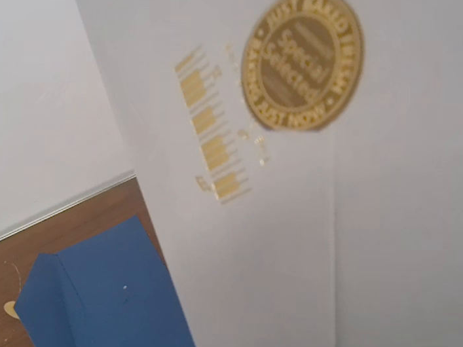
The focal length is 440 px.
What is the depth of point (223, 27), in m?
0.093
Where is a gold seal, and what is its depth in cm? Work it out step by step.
Position in the image: (303, 48)
Edge pixels: (244, 53), (361, 65)
Apparent size = √((361 - 244)² + (65 - 53)²) = 118 px
Actual size ≈ 2.3 cm
Depth = focal length · actual size / apparent size = 440 · 2.3 / 118 = 8.6 cm
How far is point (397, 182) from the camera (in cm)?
7.4
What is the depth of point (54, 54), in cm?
51.5
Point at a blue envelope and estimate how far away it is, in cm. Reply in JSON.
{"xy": [98, 308], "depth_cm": 43.9}
